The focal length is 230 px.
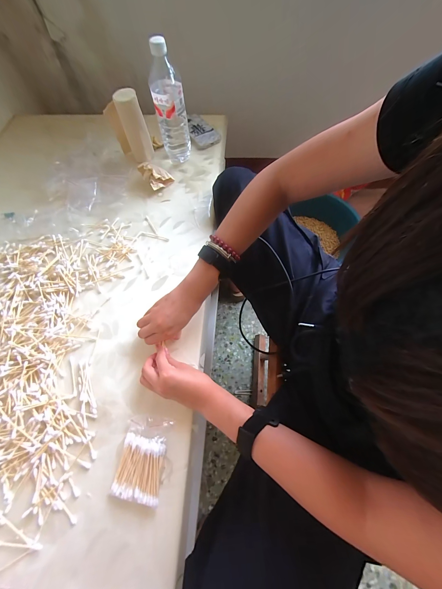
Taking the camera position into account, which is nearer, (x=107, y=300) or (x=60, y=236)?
(x=107, y=300)

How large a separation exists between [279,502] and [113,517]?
0.787 ft

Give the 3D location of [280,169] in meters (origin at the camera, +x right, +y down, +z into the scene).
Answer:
(0.082, -0.173, 0.315)

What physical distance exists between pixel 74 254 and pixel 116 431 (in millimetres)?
365

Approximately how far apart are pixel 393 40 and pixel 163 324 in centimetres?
88.8

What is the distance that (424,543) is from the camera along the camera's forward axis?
174 millimetres

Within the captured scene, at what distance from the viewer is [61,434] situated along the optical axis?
13.59 inches

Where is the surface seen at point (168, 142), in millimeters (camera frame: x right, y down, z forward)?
(-126, -363, 543)

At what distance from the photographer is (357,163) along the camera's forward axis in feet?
0.799

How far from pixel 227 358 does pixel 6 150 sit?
88.5 cm

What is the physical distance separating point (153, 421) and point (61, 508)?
159 millimetres

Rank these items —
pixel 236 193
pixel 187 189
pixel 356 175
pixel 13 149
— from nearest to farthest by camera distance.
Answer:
pixel 356 175 < pixel 236 193 < pixel 187 189 < pixel 13 149

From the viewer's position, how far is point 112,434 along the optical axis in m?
0.354

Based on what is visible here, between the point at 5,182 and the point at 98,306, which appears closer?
the point at 98,306

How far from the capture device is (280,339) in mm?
497

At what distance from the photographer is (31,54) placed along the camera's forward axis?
688 millimetres

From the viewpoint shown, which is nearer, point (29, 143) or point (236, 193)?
point (236, 193)

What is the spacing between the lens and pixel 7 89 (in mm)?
705

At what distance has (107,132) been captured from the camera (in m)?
0.559

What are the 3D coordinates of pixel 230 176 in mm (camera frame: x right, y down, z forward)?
(20, -250, 482)

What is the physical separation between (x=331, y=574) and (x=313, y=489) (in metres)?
0.132

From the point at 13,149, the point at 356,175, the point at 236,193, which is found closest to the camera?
the point at 356,175

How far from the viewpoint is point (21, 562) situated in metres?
0.294
